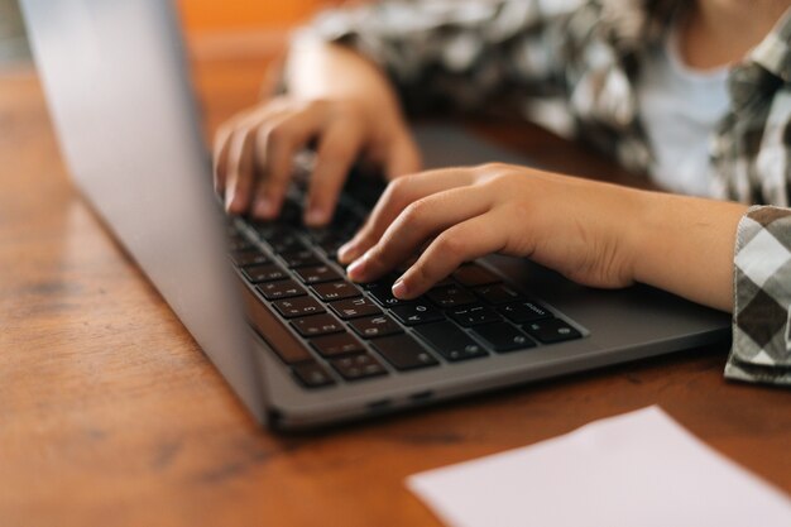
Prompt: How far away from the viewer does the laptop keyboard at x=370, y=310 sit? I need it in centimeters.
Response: 56.7 centimeters

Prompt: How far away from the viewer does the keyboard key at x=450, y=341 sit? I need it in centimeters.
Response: 53.9 centimeters

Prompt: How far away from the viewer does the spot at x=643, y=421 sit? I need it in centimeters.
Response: 51.7 centimeters

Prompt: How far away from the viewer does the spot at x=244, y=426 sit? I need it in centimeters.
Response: 51.3 centimeters

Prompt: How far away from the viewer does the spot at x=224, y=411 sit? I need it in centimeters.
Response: 52.2 centimeters

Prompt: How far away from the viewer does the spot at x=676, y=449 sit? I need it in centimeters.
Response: 50.0 centimeters

